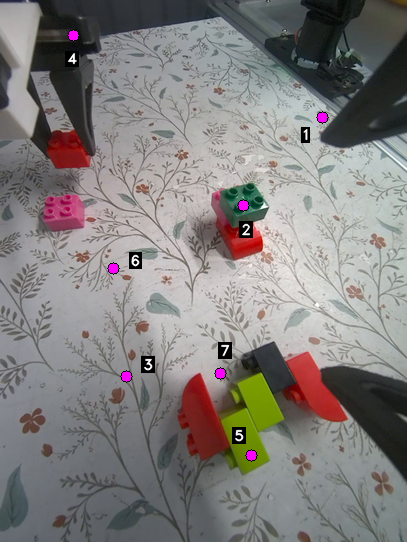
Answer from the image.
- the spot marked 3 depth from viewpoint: 19.4 centimetres
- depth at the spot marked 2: 19.9 centimetres
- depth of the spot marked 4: 15.6 centimetres
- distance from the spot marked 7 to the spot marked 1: 39.4 centimetres
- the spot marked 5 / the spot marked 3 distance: 10.4 centimetres
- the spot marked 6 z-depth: 23.3 centimetres
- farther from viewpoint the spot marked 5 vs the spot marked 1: the spot marked 1
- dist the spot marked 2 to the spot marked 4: 17.2 centimetres
